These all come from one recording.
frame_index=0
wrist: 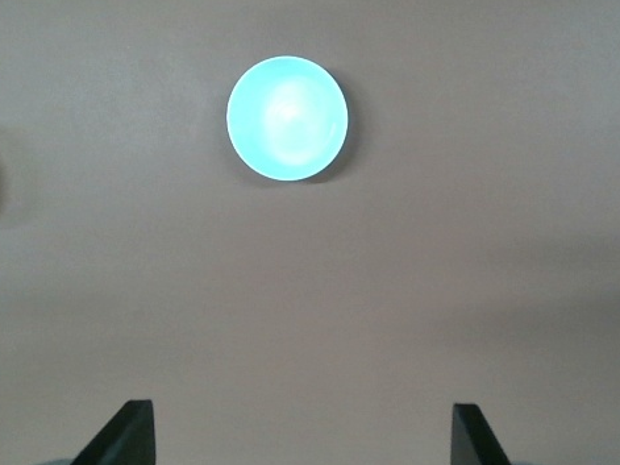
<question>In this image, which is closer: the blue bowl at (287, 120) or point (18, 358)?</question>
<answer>blue bowl at (287, 120)</answer>
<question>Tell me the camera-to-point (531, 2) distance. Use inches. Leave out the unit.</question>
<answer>19.3</answer>
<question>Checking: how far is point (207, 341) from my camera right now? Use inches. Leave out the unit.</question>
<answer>23.8</answer>
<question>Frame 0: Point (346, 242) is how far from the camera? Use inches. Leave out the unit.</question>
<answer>22.1</answer>
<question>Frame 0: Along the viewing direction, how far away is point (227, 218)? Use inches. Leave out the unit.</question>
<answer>22.7</answer>
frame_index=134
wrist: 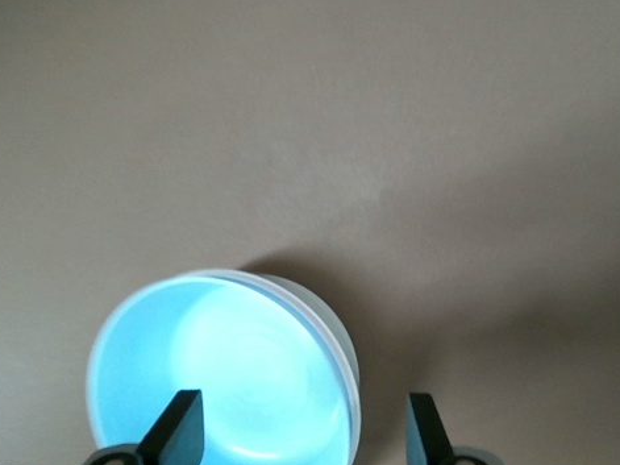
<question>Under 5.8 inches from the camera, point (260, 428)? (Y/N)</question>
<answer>N</answer>
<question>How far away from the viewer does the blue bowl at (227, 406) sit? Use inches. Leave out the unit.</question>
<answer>10.4</answer>
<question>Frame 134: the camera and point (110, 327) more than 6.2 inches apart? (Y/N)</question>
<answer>Y</answer>
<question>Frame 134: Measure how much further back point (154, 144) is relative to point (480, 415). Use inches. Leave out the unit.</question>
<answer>1.6</answer>
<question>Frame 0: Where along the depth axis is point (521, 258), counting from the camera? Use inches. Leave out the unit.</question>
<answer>21.1</answer>
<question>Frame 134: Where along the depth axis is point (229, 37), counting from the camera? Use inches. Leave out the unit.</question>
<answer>10.4</answer>
